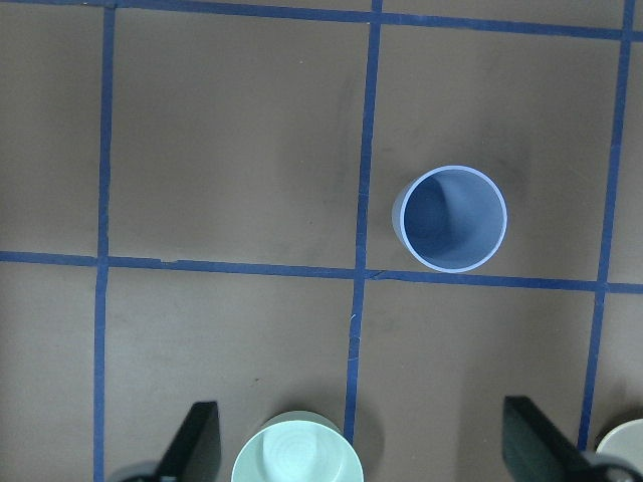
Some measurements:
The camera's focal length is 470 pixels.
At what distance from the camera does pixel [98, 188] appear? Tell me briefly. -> Seen from the camera, pixel [98, 188] lies at a depth of 0.432 m.
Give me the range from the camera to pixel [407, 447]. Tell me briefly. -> Along the camera's viewing axis, pixel [407, 447] is 0.460 m out.
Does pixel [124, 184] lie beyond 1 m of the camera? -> No
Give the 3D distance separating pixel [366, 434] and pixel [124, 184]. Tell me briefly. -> Measured in 3D, the distance from pixel [366, 434] to pixel [124, 184] is 0.333 m.
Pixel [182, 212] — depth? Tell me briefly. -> From the lens, pixel [182, 212] is about 0.436 m away.
